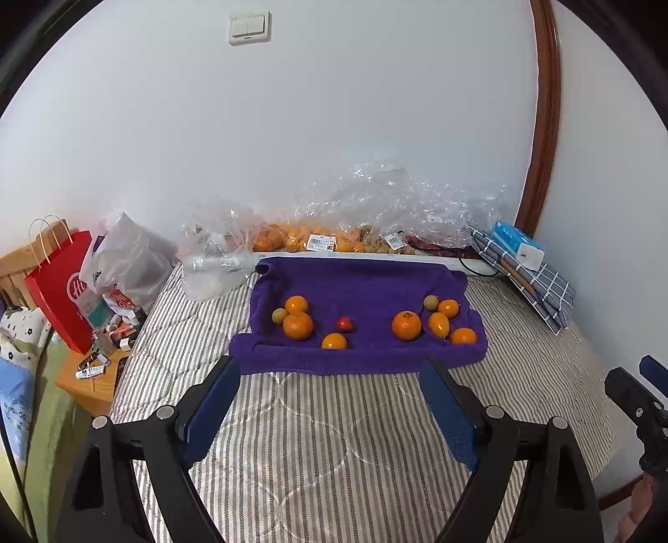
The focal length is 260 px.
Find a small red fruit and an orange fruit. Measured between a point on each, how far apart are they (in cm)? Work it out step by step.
Small red fruit: at (344, 325), depth ~ 35.8 cm
Orange fruit: at (407, 327), depth ~ 34.5 cm
Gap in the image plane ~ 8.7 cm
Depth gap = 35.8 - 34.5 = 1.3 cm
Total distance = sqrt(gap in the image plane**2 + depth gap**2) = sqrt(8.7**2 + 1.3**2) = 8.8 cm
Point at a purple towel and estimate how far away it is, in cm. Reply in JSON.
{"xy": [365, 291], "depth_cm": 44.4}
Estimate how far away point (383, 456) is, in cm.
23.1
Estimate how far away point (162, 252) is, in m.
0.604
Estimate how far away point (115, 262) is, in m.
0.416
